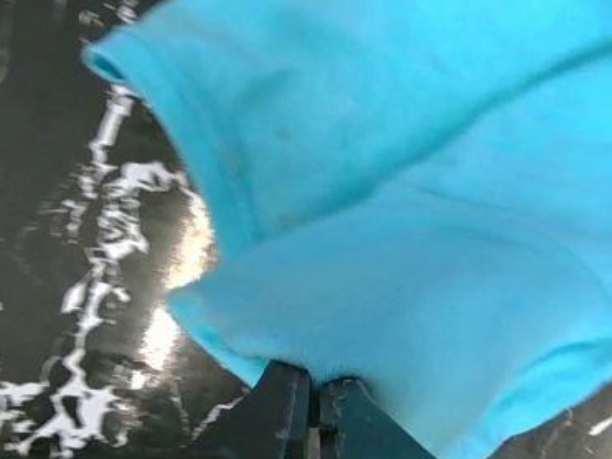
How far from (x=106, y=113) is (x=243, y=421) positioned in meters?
0.245

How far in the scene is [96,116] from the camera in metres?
0.310

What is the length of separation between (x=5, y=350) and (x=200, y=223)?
0.374 feet

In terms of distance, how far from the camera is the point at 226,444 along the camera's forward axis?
86 mm

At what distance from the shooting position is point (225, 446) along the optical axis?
0.085 m

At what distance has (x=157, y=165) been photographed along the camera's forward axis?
0.308m

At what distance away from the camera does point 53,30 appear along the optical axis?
0.311 meters

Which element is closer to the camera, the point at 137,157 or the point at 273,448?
the point at 273,448

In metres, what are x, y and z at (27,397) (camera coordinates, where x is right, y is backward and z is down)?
(-0.136, -0.311, 0.082)

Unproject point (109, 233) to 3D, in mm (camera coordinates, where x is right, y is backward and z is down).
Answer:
(-93, -309, 2)

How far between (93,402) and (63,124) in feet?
0.437

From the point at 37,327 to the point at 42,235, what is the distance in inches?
1.76

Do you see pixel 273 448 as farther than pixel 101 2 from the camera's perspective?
No

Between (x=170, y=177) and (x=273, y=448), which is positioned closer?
(x=273, y=448)

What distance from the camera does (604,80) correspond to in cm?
23.0

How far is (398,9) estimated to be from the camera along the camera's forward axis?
23.8 cm

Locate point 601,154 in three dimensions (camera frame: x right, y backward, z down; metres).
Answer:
(0.103, -0.223, -0.026)

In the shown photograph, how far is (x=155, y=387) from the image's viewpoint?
0.307 meters

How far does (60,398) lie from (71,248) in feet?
0.241

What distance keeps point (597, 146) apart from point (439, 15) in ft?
0.242

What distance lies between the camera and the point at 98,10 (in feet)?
1.017
